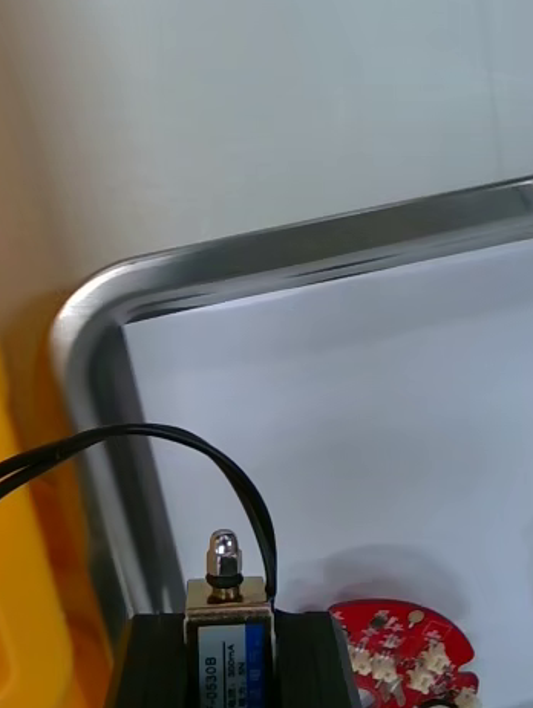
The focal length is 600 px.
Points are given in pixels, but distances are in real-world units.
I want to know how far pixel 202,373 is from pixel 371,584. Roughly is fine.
about 11 centimetres
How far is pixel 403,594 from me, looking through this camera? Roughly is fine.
about 25 centimetres
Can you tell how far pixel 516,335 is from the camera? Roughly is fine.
about 24 centimetres
